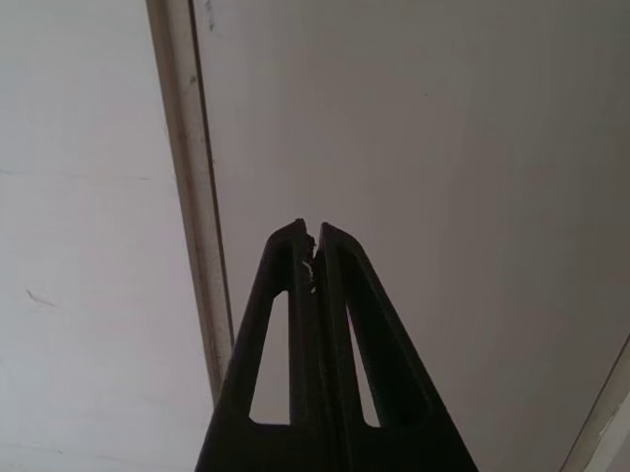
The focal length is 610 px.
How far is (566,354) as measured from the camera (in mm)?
799

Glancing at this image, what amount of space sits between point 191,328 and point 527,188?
0.44 metres

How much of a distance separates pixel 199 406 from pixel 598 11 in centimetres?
69.6

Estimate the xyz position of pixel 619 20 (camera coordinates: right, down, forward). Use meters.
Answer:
(0.252, -0.180, 0.547)

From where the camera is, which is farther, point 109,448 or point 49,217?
point 109,448

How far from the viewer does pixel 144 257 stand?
0.72m

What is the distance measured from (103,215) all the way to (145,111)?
152 mm

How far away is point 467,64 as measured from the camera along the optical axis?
581 mm

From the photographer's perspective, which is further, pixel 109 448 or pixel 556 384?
pixel 109 448

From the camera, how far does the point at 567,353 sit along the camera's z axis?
2.613 ft

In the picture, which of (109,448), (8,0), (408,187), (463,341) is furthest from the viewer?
(109,448)

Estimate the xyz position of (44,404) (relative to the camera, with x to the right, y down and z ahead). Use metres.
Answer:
(-0.438, 0.272, 0.942)

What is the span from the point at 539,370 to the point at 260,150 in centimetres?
47.0

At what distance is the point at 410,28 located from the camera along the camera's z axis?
56.5 centimetres

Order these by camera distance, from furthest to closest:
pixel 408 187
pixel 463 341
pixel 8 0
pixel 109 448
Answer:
1. pixel 109 448
2. pixel 463 341
3. pixel 408 187
4. pixel 8 0

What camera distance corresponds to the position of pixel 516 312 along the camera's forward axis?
0.76m

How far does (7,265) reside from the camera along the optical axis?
75.2 centimetres

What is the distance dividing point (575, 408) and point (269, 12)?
66.1cm

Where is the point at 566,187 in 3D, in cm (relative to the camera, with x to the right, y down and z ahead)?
(25.2, -4.8, 65.1)

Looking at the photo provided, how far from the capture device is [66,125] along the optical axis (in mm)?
620

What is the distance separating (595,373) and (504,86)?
1.408ft

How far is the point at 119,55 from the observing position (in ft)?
1.87
